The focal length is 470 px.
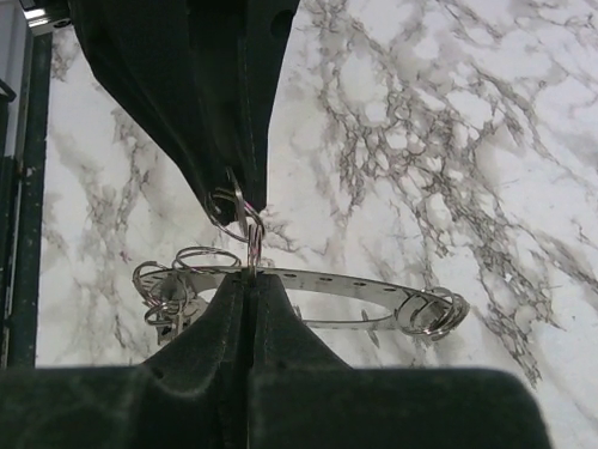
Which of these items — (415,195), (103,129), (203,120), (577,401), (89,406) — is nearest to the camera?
(89,406)

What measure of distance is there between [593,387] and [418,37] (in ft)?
1.370

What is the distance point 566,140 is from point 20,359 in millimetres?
553

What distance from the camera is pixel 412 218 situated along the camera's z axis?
439mm

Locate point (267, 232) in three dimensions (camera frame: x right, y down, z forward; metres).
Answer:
(-0.029, 0.008, 0.428)

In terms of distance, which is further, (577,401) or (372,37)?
(372,37)

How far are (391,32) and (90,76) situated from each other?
36.7cm

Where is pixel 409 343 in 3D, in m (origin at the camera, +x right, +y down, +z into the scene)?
(0.088, 0.094, 0.377)

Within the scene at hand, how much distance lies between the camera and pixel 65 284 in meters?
0.398

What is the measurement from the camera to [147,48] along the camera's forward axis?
0.376 ft

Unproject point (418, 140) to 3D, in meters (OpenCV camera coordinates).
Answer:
(0.122, -0.086, 0.489)

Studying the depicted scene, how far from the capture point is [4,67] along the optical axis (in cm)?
54.2

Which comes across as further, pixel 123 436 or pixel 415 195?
pixel 415 195

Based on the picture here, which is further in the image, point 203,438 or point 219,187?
point 219,187

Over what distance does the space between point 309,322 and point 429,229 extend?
0.470 ft

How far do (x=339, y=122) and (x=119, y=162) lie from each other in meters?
0.232

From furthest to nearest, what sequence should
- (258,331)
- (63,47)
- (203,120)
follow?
1. (63,47)
2. (203,120)
3. (258,331)

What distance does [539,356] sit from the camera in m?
0.374

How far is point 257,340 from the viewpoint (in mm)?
89

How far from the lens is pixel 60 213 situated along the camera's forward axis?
1.430ft

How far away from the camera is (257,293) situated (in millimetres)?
120

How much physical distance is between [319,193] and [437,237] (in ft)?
0.377

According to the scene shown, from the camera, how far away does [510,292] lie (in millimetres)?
402
